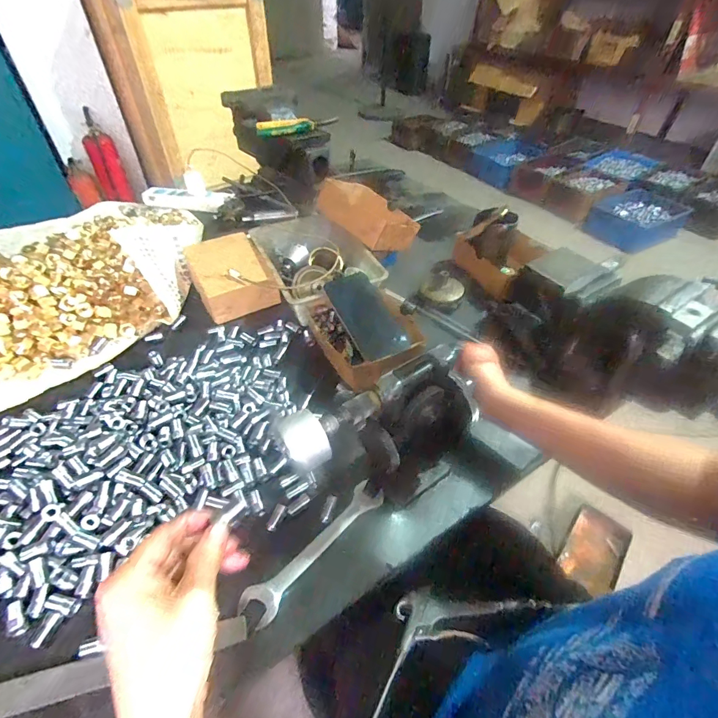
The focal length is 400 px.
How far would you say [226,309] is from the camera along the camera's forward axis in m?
0.652

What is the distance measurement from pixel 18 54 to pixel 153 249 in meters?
1.670

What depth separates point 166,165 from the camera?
1883mm

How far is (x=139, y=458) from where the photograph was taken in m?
0.441

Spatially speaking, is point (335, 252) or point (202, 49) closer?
point (335, 252)

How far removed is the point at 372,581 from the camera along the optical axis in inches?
16.01

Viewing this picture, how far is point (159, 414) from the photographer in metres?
0.486

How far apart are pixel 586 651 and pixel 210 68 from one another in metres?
2.133

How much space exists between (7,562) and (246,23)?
6.927ft

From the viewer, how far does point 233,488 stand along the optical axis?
447 millimetres

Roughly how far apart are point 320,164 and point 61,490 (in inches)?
31.45

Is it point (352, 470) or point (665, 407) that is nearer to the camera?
point (352, 470)

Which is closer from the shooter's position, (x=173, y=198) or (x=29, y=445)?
(x=29, y=445)

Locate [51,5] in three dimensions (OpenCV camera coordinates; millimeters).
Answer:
(-1196, -1374, 1553)

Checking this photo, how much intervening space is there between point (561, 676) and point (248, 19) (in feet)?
7.569

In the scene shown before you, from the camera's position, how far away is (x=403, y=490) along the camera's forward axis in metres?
0.463

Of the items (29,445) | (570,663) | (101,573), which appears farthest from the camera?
(29,445)

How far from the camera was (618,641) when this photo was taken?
0.770 feet

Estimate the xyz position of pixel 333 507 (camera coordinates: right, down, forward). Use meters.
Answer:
(-0.028, 0.164, 0.440)

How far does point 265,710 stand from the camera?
2.455 feet

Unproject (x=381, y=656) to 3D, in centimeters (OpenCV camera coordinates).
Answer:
(2.8, 35.7, 47.9)

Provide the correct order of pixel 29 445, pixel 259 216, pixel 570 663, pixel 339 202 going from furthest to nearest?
pixel 259 216 > pixel 339 202 > pixel 29 445 > pixel 570 663

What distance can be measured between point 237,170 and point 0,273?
4.939ft
